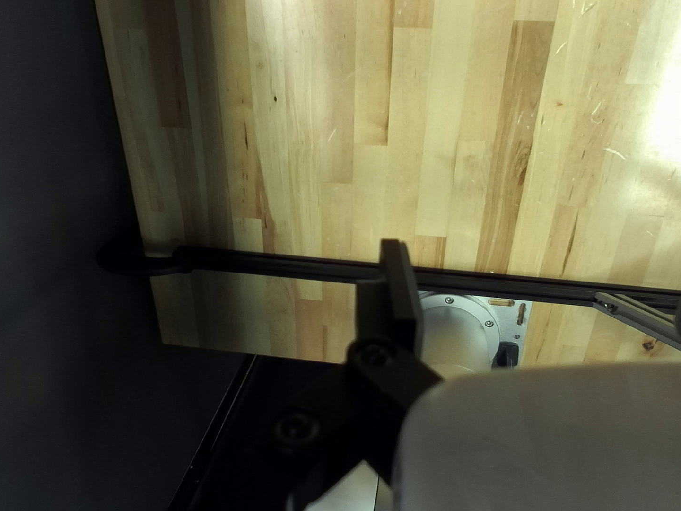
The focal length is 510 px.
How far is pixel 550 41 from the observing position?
0.450 m

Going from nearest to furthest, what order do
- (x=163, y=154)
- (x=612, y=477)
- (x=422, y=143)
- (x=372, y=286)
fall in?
1. (x=612, y=477)
2. (x=372, y=286)
3. (x=422, y=143)
4. (x=163, y=154)

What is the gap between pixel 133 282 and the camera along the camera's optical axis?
66.1 cm

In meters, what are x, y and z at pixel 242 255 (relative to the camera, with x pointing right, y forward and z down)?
(-0.117, 0.602, 0.000)

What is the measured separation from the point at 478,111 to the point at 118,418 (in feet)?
1.860

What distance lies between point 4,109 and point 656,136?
59.7cm

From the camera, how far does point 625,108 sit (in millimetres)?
465

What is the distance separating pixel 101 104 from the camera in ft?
1.849

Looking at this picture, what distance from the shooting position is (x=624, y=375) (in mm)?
76

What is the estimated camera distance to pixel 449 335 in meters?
0.510

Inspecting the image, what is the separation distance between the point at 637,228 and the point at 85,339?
0.613 metres

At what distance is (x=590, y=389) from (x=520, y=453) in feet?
0.055

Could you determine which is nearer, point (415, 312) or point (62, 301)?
point (415, 312)

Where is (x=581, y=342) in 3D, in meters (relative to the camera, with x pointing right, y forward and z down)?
(0.283, 0.588, 0.103)

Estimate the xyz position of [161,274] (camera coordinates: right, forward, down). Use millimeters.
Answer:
(-208, 586, 22)

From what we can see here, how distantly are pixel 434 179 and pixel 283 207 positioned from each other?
0.561 ft

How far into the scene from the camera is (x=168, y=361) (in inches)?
30.09

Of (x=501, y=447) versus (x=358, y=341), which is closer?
(x=501, y=447)

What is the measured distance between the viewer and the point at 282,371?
3.509ft

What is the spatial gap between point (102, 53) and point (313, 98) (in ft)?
0.762

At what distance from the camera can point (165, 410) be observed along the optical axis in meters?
0.763

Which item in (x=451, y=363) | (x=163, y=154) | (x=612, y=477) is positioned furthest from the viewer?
(x=163, y=154)

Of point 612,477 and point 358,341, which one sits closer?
point 612,477
